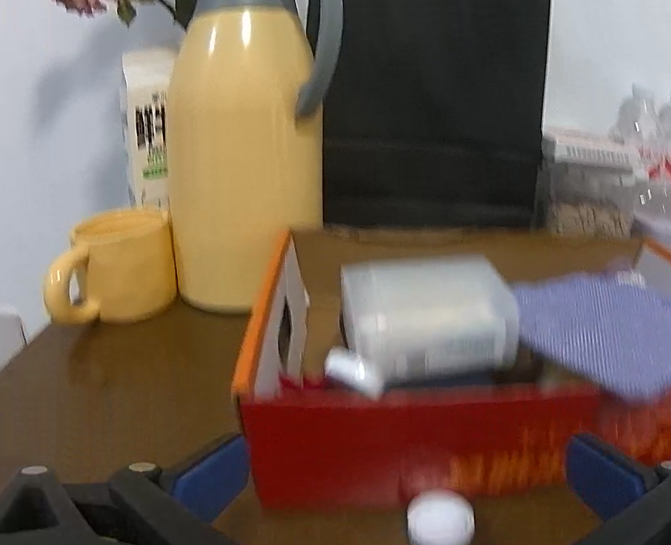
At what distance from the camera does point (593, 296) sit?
0.863 feet

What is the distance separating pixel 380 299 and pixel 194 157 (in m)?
0.222

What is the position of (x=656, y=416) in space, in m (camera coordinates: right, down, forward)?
(0.151, 0.068, 0.194)

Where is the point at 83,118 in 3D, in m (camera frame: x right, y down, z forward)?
(-0.376, -0.229, 0.642)

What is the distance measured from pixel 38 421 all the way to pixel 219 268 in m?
0.192

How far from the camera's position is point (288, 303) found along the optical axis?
0.333 m

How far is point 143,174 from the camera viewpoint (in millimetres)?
473

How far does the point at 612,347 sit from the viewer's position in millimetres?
206

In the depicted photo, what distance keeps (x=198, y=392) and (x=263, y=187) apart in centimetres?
16.7

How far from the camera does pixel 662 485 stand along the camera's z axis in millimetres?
73

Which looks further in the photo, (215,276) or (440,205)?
(440,205)

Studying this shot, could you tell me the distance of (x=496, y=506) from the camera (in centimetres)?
21.3

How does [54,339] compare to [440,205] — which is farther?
[440,205]

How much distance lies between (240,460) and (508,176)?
0.450 meters

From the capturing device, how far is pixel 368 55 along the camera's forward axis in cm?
48.4

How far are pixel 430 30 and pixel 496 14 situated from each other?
0.230 ft

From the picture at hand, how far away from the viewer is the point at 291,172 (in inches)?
15.60

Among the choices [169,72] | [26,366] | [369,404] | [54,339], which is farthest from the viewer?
[169,72]

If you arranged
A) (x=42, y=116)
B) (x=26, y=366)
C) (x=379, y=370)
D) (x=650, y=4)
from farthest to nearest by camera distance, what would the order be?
(x=42, y=116)
(x=650, y=4)
(x=26, y=366)
(x=379, y=370)

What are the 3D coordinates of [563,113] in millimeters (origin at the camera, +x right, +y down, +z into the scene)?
(287, -213, 574)

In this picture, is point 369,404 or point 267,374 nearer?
point 369,404

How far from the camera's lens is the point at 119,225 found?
17.77 inches

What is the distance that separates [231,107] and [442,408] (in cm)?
28.0
